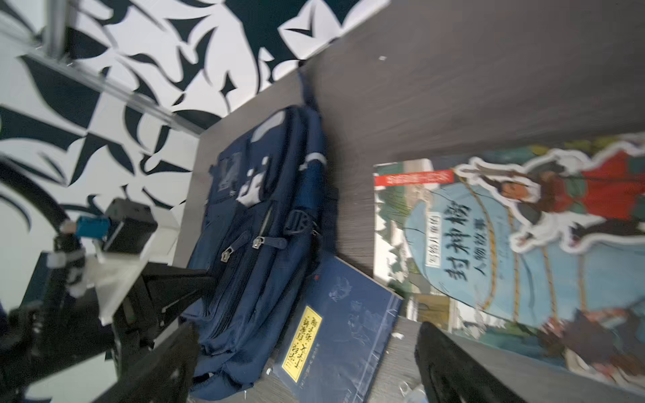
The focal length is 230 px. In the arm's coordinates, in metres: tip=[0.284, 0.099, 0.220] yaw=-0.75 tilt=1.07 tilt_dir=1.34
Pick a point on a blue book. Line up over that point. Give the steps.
Blue book: at (343, 321)
Spot straight below the gripper: (438, 315)
Offset right in the image: about -0.116 m
Offset up in the image: about -0.009 m
Image right, in the arm's axes = (cos(yaw), sin(yaw)) = (cos(-0.75), sin(-0.75)) = (0.732, -0.682)
Image up, in the arm's axes = (-sin(yaw), cos(yaw)) = (0.682, 0.732)
Move = offset right * image right + offset up * image up = -0.116 * (0.732, -0.682) + (-0.009) * (0.682, 0.732) = (-0.091, 0.073) m
New position = tip + move = (0.284, 0.099) + (-0.091, 0.073) = (0.193, 0.172) m
Length of the move = sqrt((-0.091)^2 + 0.073^2) = 0.117 m
Lined up to begin with (within 0.02 m)? 0.117 >= 0.02, so no
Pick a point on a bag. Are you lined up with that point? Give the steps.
Bag: at (256, 249)
Spot straight below the gripper: (438, 315)
Offset right in the image: about -0.186 m
Offset up in the image: about 0.075 m
Image right, in the arm's axes = (cos(yaw), sin(yaw)) = (cos(-0.75), sin(-0.75)) = (0.732, -0.682)
Image up, in the arm's axes = (-sin(yaw), cos(yaw)) = (0.682, 0.732)
Move = offset right * image right + offset up * image up = -0.186 * (0.732, -0.682) + 0.075 * (0.682, 0.732) = (-0.085, 0.182) m
New position = tip + move = (0.284, 0.099) + (-0.085, 0.182) = (0.199, 0.281) m
Length of the move = sqrt((-0.085)^2 + 0.182^2) = 0.201 m
Lined up (within 0.02 m)? 0.201 >= 0.02, so no
